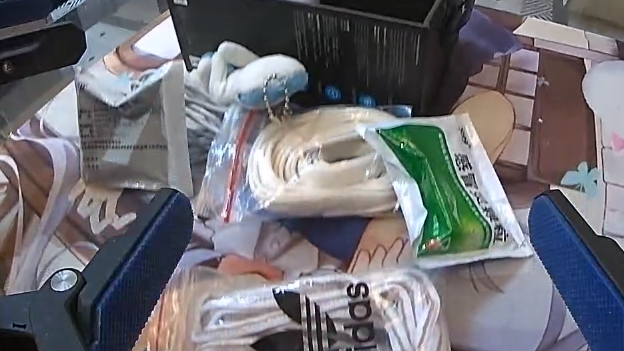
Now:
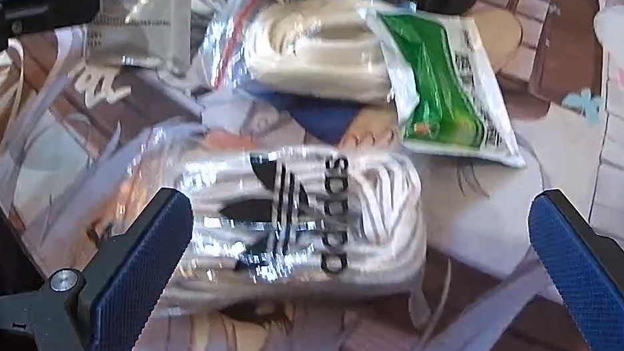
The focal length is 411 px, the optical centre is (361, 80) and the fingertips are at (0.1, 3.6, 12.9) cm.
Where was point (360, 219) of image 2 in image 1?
[387, 339]
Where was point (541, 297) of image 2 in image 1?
out of view
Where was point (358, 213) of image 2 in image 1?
[384, 333]
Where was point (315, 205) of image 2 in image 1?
[343, 331]
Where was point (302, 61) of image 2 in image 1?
[308, 186]
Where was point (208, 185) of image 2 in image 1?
[235, 320]
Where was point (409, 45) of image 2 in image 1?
[411, 159]
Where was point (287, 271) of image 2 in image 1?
out of view
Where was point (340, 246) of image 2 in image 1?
out of view
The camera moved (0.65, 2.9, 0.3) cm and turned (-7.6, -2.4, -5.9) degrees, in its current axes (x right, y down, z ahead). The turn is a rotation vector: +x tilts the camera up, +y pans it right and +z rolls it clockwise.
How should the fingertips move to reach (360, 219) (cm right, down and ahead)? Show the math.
In image 1: (387, 339)
Lens distortion: too large to triangulate
Depth by eye ≈ 13.0 cm
Right of the camera ≈ 0.0 cm
Down from the camera ≈ 4.6 cm
Offset = (right, down, depth) - fingertips = (0.0, 4.6, 13.0) - (0.1, 3.6, 12.9) = (-0.1, 1.0, 0.1) cm
If I closed now, would that point be between the fingertips? yes
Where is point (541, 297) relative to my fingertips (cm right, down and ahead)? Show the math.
In image 1: out of view, so can't triangulate
Depth by eye ≈ 13.2 cm
Right of the camera ≈ 7.0 cm
Down from the camera ≈ 8.4 cm
Offset = (right, down, depth) - fingertips = (7.0, 8.4, 13.2) - (0.1, 3.6, 12.9) = (6.9, 4.8, 0.3) cm
If I closed now, would that point be between the fingertips? no
